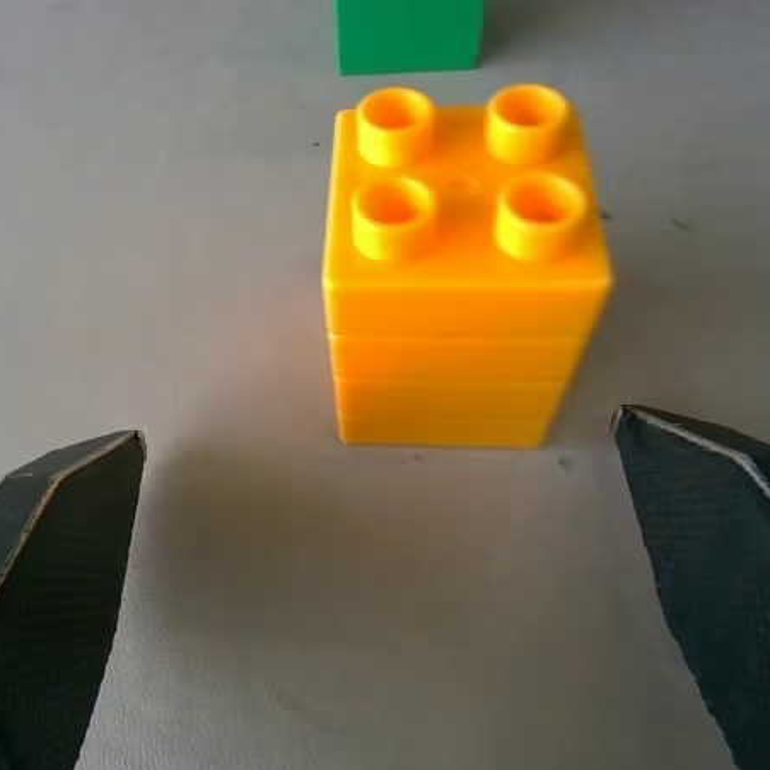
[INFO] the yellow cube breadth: 3 centimeters
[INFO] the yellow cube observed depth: 7 centimeters
